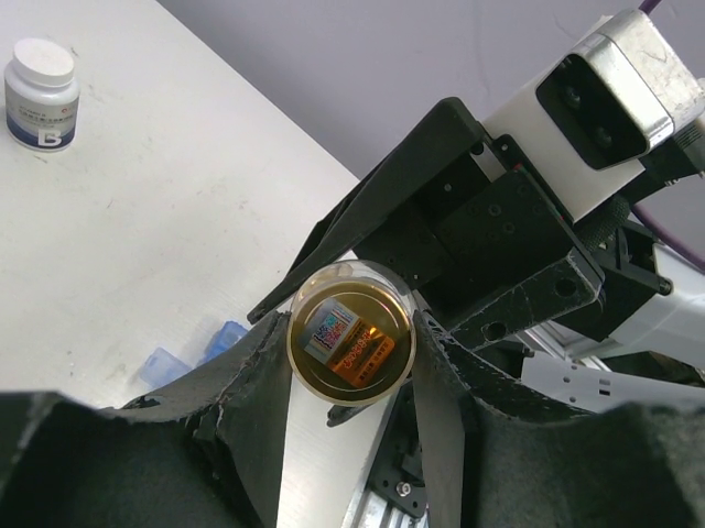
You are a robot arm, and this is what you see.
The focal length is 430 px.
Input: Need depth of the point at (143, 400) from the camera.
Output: The camera sees the point at (143, 400) at a depth of 7.1 cm.
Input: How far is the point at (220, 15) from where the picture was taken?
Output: The scene depth at the point at (220, 15) is 58.7 cm.
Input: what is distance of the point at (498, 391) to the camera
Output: The camera sees the point at (498, 391) at a depth of 7.9 cm.
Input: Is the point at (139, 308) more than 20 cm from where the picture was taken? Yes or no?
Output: Yes.
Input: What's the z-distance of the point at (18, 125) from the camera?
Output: The range from the camera to the point at (18, 125) is 36.3 cm.
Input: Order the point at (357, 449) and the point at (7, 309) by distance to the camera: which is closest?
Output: From the camera's viewpoint, the closer of the point at (357, 449) and the point at (7, 309) is the point at (7, 309).
